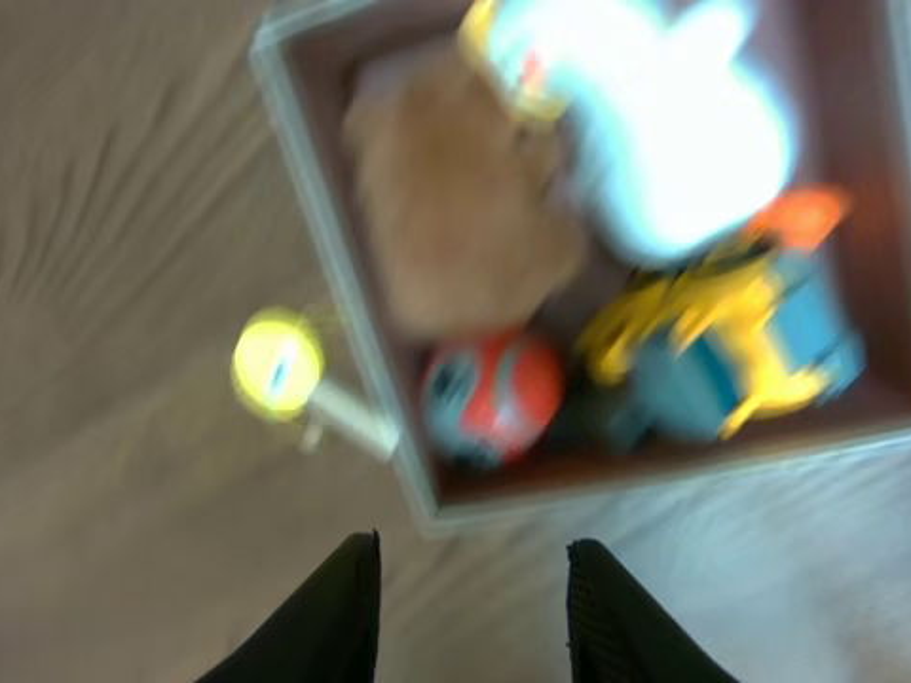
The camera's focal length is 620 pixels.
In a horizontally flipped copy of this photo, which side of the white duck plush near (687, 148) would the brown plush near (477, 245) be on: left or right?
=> right
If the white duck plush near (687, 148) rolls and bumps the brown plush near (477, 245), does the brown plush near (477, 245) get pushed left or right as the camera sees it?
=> left
